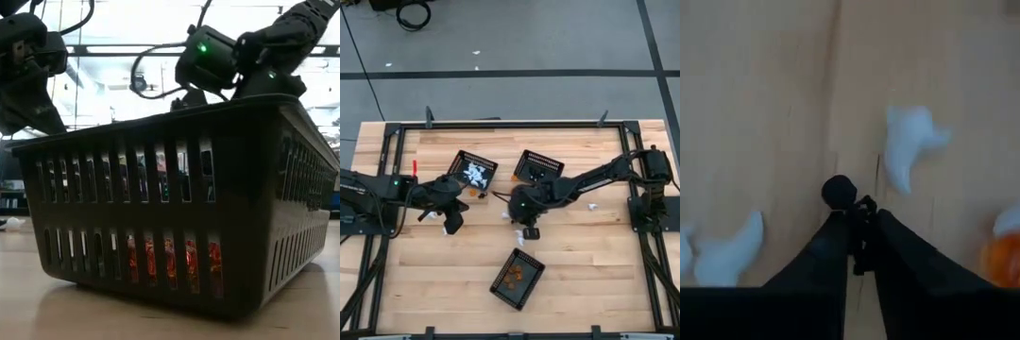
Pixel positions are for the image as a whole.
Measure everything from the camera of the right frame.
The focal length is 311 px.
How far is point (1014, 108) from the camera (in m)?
0.124
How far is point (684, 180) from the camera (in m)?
0.122
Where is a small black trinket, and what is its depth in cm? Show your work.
Location: (841, 193)
Edges: (826, 180), (851, 205)
Size in pixels = √((851 − 826)² + (205 − 180)²) = 35 px
Physical size ≈ 1.2 cm
Distance from the camera = focal length × physical size / size in pixels = 311 × 1.2 / 35 = 10.7 cm
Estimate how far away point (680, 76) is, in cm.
13.0
